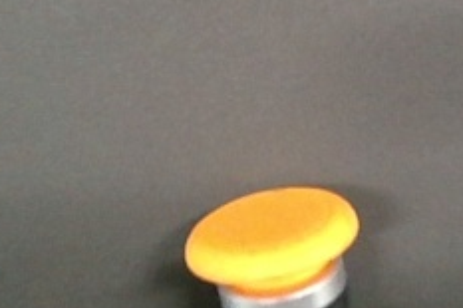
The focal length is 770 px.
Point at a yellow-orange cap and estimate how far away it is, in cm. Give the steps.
Location: (273, 241)
Edges: (185, 257), (357, 228)
Apparent size = √((357 − 185)² + (257 − 228)²) = 174 px
Real size ≈ 3.9 cm
Depth = focal length × real size / apparent size = 770 × 3.9 / 174 = 17.3 cm
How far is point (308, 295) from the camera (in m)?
0.165
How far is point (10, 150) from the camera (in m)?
0.186
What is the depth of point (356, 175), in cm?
19.1
